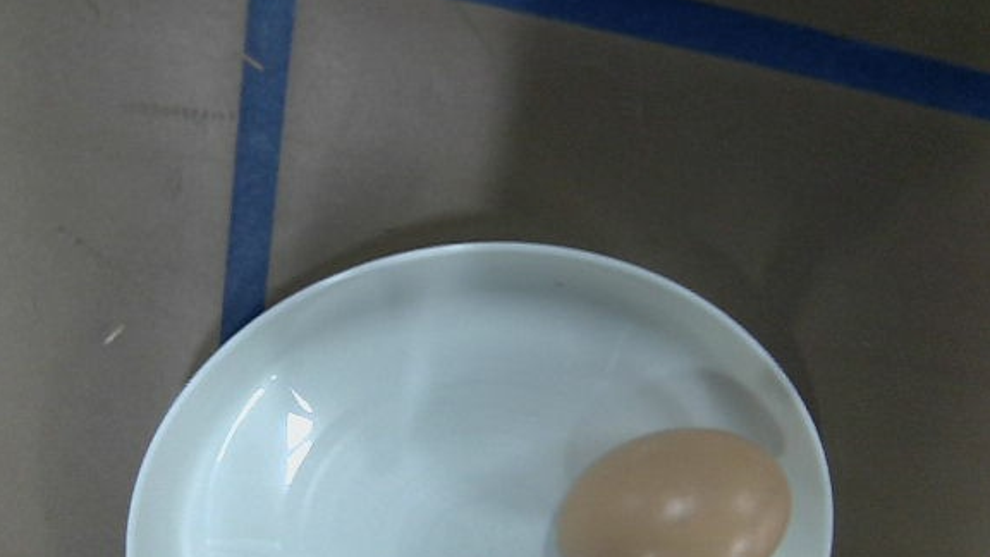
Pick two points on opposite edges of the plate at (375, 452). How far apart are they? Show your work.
Actual span: about 18.0 cm
Opposite edges: (131, 506), (831, 506)
Span in pixels = 831 - 131 = 700 px
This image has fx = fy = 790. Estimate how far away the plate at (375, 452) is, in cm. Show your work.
Depth = focal length * actual span / span in pixels = 790 * 18.0 / 700 = 20.3 cm
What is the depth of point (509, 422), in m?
0.211
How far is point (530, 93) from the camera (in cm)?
18.2
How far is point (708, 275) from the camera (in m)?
0.202
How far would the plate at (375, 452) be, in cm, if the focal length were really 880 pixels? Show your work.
Depth = focal length * actual span / span in pixels = 880 * 18.0 / 700 = 22.6 cm
